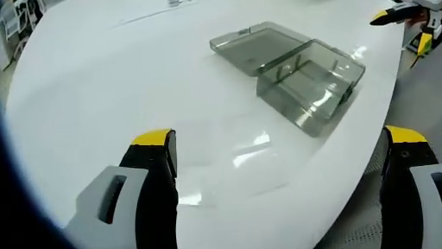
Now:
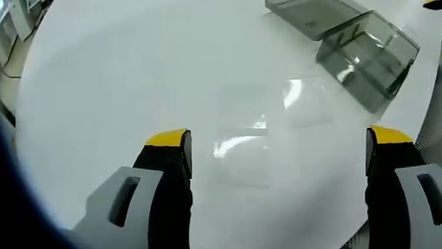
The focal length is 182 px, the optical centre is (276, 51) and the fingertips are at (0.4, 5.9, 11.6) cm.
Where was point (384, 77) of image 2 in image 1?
[327, 102]
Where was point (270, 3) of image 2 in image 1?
[214, 45]
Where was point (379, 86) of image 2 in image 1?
[322, 111]
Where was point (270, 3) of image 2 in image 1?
[214, 44]
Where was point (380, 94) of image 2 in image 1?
[324, 119]
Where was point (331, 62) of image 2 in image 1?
[272, 95]
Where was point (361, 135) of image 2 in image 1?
[304, 159]
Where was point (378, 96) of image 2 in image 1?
[322, 121]
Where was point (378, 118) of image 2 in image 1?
[322, 142]
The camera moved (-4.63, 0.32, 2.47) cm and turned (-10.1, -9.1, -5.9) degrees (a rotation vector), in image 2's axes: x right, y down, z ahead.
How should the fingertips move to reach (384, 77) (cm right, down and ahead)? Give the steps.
Match in image 1: (327, 102)
Lens distortion: too large to triangulate
Depth by eye ~ 25.1 cm
Right of the camera ~ 17.1 cm
Down from the camera ~ 4.1 cm
From the fingertips = (right, down, depth) - fingertips = (17.1, 4.1, 25.1) - (0.4, 5.9, 11.6) = (16.7, -1.8, 13.5) cm
Between the fingers? no
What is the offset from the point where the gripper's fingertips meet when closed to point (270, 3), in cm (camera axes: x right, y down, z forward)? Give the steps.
Match in image 1: (214, 45)
Lens distortion: too large to triangulate
Depth by eye ~ 28.2 cm
Right of the camera = (x - centre x) * depth / focal length = (270 - 276) * 28.2 / 182 = -0.9 cm
Down from the camera = (y - centre y) * depth / focal length = (3 - 51) * 28.2 / 182 = -7.4 cm
From the fingertips = (right, down, depth) - fingertips = (-0.9, -7.4, 28.2) - (0.4, 5.9, 11.6) = (-1.3, -13.3, 16.6) cm
Between the fingers? no
